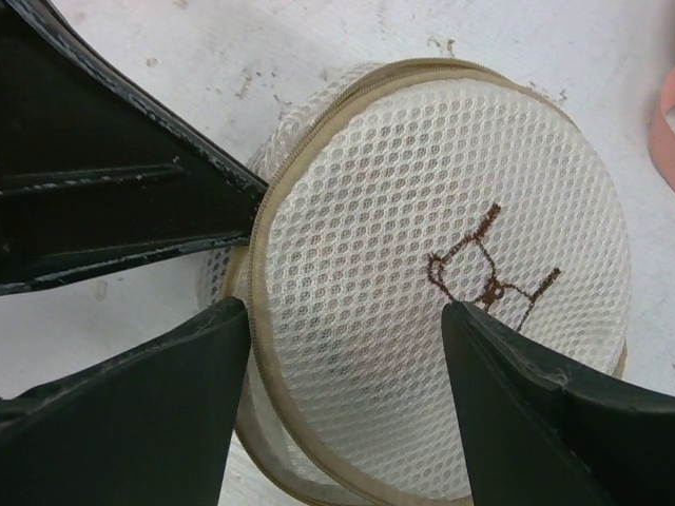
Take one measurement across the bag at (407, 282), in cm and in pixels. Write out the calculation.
Physical size ≈ 15.4 cm
Endpoints: (238, 437), (576, 128)
Size in the image = √((576 − 238)² + (437 − 128)²) = 458 px
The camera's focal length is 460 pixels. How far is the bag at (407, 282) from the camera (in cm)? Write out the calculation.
Depth = focal length × physical size / size in the image = 460 × 15.4 / 458 = 15.5 cm
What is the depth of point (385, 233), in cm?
13.9
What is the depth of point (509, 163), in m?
0.15
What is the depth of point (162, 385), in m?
0.08
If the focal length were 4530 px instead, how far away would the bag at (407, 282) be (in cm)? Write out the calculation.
Depth = focal length × physical size / size in the image = 4530 × 15.4 / 458 = 152.3 cm
